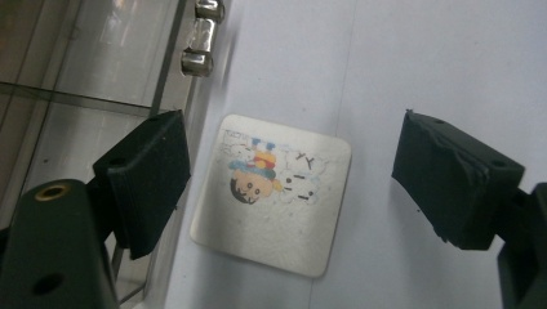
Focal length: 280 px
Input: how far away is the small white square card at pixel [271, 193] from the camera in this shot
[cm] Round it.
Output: 12 cm
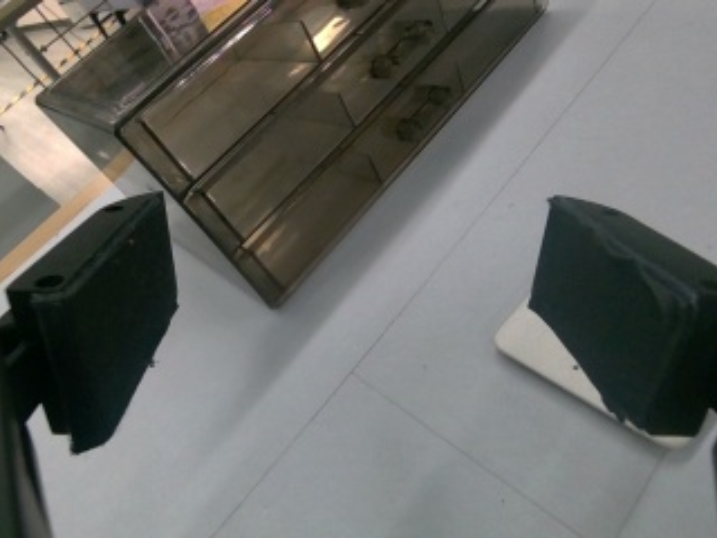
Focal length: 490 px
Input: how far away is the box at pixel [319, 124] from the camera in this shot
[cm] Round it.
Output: 20 cm
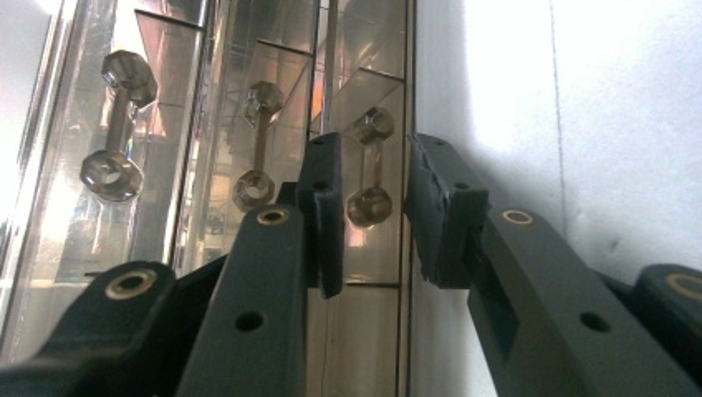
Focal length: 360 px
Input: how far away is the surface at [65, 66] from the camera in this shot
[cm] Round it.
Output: 9 cm
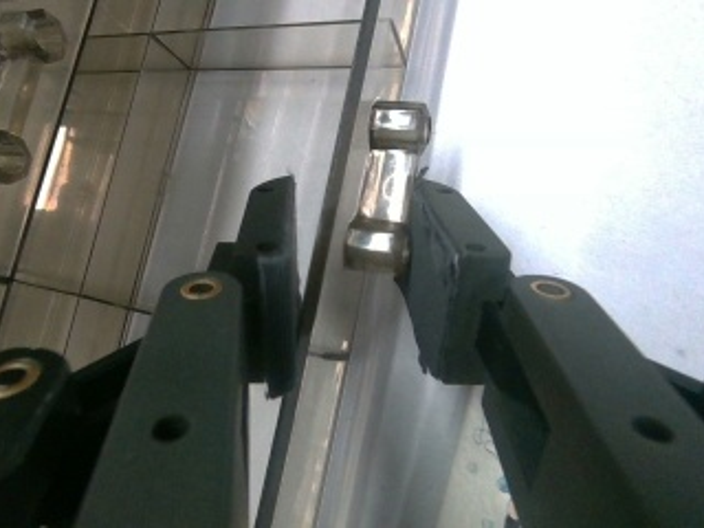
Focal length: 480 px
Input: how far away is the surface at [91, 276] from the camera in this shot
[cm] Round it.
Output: 12 cm
